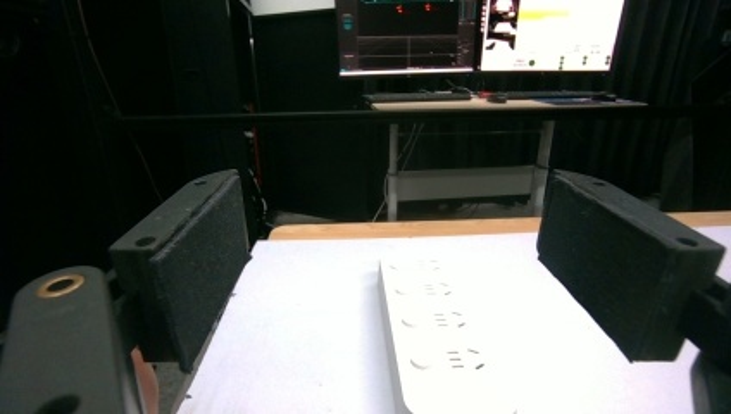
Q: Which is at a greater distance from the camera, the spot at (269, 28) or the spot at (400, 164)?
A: spot at (400, 164)
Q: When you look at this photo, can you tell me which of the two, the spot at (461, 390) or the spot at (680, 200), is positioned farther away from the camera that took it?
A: spot at (680, 200)
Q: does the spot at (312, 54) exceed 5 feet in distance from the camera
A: yep
